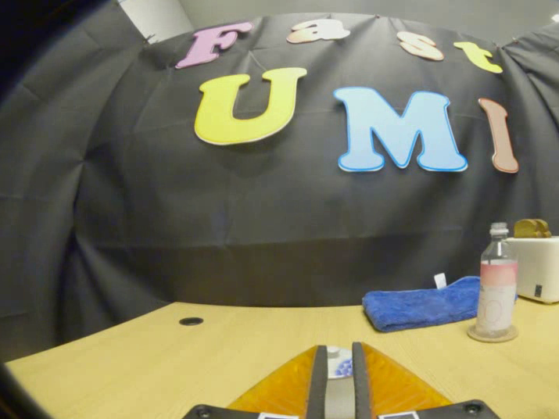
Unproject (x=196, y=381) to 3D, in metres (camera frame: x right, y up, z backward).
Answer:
(-0.124, -0.236, -0.234)

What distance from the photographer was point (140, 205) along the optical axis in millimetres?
701

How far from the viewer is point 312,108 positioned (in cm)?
67.9

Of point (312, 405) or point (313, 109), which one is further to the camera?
point (313, 109)

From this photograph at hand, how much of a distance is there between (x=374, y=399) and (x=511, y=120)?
1.015m

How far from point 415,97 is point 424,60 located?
252 mm

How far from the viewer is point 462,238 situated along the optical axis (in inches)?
21.08

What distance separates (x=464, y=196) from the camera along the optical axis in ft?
1.804

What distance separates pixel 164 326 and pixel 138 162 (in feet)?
1.889

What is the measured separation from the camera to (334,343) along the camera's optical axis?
0.351 m

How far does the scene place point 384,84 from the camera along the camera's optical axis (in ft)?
2.152

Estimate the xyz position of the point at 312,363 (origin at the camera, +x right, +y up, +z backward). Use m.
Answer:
(0.013, -0.090, -0.106)

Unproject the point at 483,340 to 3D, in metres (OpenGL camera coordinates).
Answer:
(0.301, -0.224, -0.232)

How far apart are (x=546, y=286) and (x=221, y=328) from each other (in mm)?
709

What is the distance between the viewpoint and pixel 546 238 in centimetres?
32.1

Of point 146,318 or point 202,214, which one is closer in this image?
point 146,318

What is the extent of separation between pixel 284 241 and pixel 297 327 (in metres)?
0.245

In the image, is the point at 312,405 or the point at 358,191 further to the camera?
the point at 358,191

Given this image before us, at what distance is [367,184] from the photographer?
60.9 centimetres

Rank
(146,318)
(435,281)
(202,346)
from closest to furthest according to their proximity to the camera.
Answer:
(202,346) → (146,318) → (435,281)

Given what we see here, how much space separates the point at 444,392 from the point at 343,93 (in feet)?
2.685

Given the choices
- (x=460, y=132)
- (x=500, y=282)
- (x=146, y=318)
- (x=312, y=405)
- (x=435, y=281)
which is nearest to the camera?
(x=312, y=405)

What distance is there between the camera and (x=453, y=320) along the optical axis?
13.59 inches
